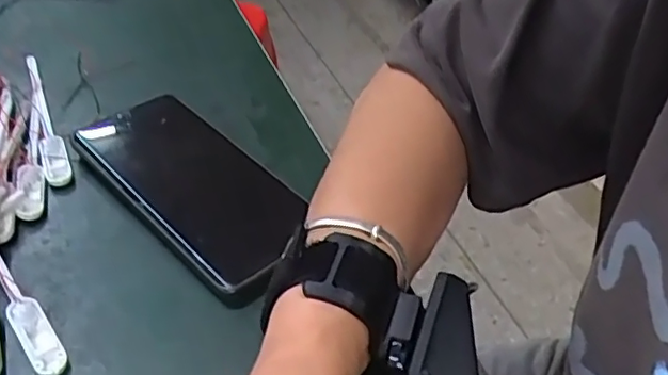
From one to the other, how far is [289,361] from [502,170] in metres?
0.18

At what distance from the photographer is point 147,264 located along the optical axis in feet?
1.11

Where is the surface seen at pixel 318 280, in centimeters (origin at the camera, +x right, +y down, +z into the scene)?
(-0.6, 3.7, 25.4)

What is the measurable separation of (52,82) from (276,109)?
0.16 meters

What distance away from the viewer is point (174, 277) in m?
0.33

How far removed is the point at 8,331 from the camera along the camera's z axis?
0.988 ft

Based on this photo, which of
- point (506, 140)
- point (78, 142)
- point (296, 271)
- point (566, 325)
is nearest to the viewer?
point (296, 271)

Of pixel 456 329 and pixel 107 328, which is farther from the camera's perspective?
pixel 107 328

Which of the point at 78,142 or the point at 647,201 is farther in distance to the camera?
the point at 78,142

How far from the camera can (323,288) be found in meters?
0.25

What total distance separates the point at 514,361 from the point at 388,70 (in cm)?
26.7

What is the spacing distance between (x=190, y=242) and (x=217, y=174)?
0.174 feet

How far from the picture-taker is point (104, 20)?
53.3 centimetres

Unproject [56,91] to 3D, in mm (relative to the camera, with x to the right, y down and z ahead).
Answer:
(-194, -67, 454)

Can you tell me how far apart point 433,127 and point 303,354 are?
150 millimetres

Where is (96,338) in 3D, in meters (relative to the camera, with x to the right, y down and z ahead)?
(-0.113, 0.072, 0.308)

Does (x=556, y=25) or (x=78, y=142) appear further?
(x=78, y=142)

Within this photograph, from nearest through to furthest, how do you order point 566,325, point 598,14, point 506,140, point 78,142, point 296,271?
1. point 296,271
2. point 598,14
3. point 506,140
4. point 78,142
5. point 566,325

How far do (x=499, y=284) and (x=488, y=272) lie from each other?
4.5 cm

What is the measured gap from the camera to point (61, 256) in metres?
0.34

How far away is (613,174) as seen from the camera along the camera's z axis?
13.59 inches

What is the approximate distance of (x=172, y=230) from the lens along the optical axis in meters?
0.35

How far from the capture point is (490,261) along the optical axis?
4.259 ft
